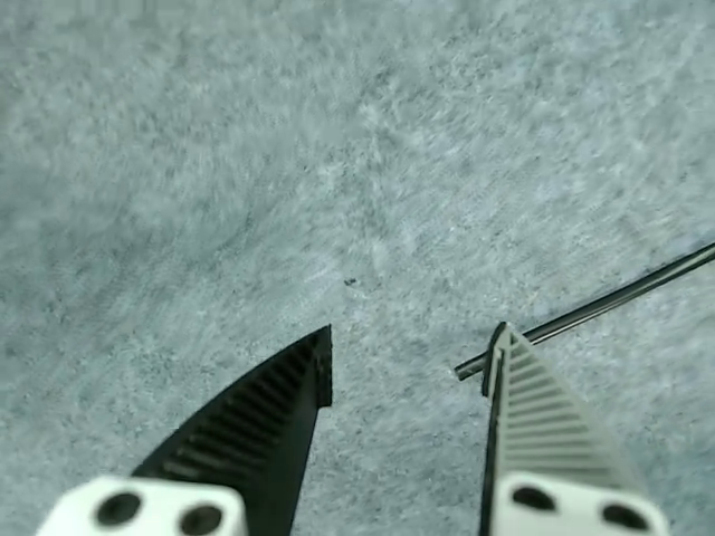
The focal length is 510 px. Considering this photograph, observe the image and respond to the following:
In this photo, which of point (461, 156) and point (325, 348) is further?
point (461, 156)

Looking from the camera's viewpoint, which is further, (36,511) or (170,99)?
(36,511)

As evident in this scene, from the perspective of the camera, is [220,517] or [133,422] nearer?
[220,517]

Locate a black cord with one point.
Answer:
(609, 300)

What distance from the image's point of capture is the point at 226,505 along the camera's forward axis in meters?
0.074

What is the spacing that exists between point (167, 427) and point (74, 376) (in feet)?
0.137

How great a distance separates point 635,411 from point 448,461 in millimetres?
79

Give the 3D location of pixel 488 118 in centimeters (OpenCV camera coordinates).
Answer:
(4.4, -4.5, 15.9)

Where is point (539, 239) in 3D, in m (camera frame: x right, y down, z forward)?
(0.066, -0.008, 0.176)

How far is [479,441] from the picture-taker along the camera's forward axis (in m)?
0.215

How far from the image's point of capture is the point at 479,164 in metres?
0.165

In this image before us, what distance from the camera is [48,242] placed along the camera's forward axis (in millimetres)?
181

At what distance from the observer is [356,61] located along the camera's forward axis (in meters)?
0.153

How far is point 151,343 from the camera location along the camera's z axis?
0.646 feet

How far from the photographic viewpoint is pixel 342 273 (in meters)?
0.182

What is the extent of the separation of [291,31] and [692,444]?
0.753ft

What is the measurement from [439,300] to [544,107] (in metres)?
0.074

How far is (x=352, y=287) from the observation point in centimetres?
18.5
